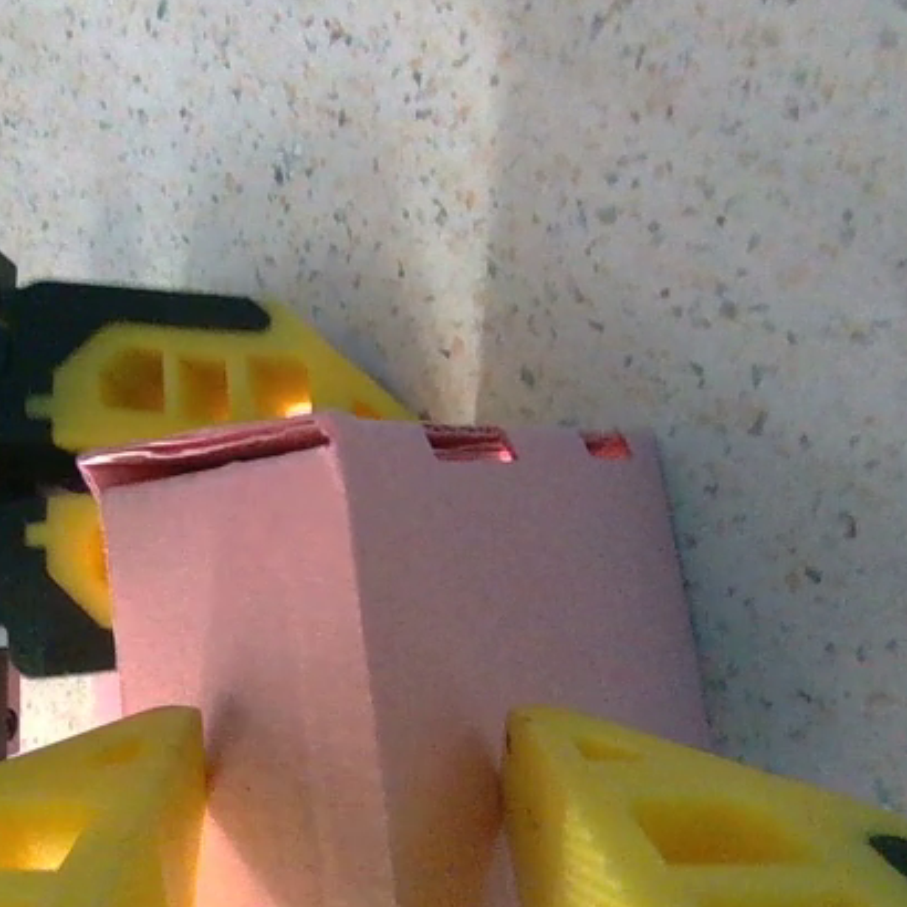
[request] Tell me how far the end effector's fingertips are from the paper box located at [383, 598].
1. 3 centimeters
2. 2 centimeters
[reply] 2
